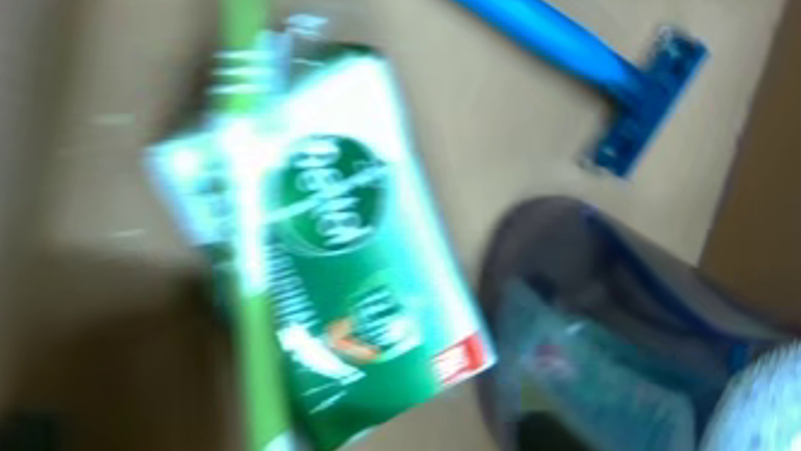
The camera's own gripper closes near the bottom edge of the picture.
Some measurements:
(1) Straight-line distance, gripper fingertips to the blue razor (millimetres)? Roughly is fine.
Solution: 158 mm.
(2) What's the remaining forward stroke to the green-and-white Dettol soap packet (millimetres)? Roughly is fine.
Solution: 76 mm.
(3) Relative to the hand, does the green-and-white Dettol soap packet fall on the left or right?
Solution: Right.
